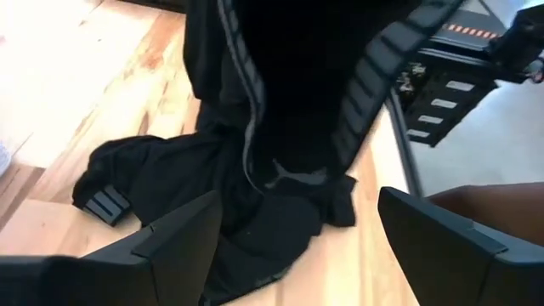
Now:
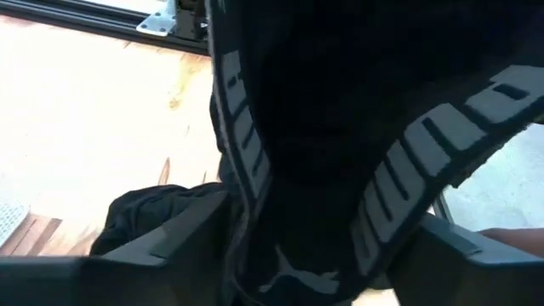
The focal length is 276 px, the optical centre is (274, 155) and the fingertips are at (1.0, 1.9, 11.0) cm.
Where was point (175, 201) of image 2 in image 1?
[152, 148]
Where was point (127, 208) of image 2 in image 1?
[106, 155]
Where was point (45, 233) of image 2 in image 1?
[30, 180]
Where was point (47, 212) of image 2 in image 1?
[31, 160]
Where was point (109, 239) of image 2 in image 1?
[90, 181]
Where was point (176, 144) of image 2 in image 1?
[153, 99]
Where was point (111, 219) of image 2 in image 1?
[92, 164]
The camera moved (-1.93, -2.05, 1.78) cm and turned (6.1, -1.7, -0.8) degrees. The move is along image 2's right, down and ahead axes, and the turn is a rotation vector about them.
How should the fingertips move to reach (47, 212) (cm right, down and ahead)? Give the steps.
Same point in image 1: (31, 160)
Lens distortion: small
Without the rotation = (31, 160) rotated by (-6.1, 1.7, 0.8) degrees = (43, 186)
Shift in y = 186 - 212 = -26 px
Pixels from centre = 186 - 155 = 31 px
Depth = (focal length * move down - pixels from centre * move ahead) / shift = (276 * (-2.05) - 31 * 1.78) / (-26) = (-565.8 - 55.18) / (-26) = -620.98 / (-26) = 23.9 cm
Right of the camera ~ -19.9 cm
Down from the camera ~ 5.0 cm
From the fingertips = (right, down, depth) - fingertips = (-19.9, 5.0, 23.9) - (1.0, 1.9, 11.0) = (-20.9, 3.1, 12.9) cm
Between the fingers? no
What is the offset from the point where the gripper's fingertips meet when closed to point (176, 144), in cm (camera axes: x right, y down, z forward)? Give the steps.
Same point in image 1: (153, 99)
Lens distortion: small
Without the rotation = (153, 99) rotated by (-6.1, 1.7, 0.8) degrees = (165, 128)
Shift in y = 128 - 144 = -16 px
Pixels from centre = 128 - 155 = -27 px
Depth = (focal length * move down - pixels from centre * move ahead) / shift = (276 * (-2.05) - (-27) * 1.78) / (-16) = (-565.8 - (-48.06)) / (-16) = -517.74 / (-16) = 32.4 cm
Right of the camera = (x - centre x) * depth / focal length = (176 - 274) * 32.4 / 276 = -11.5 cm
Down from the camera = (y - centre y) * depth / focal length = (144 - 155) * 32.4 / 276 = -1.3 cm
From the fingertips = (right, down, depth) - fingertips = (-11.5, -1.3, 32.4) - (1.0, 1.9, 11.0) = (-12.5, -3.2, 21.4) cm
Between the fingers? no
